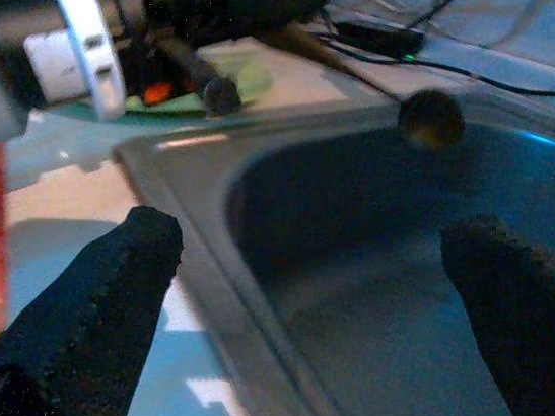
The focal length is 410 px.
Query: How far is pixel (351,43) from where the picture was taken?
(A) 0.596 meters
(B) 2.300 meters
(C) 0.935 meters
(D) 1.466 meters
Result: A
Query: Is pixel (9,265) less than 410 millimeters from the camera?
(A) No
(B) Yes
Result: B
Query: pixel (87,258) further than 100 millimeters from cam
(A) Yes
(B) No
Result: B
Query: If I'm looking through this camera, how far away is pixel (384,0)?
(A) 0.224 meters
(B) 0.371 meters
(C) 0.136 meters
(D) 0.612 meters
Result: D
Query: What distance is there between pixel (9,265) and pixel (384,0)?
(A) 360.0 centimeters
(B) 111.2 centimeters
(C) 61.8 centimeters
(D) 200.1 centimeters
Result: C
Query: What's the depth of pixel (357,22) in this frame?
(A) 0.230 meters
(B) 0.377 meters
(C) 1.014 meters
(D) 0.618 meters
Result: D
